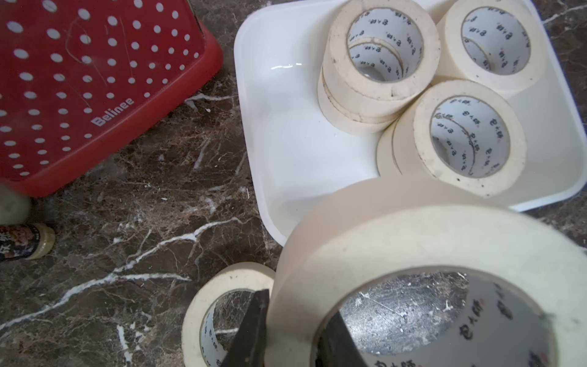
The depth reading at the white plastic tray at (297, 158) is 27 cm.
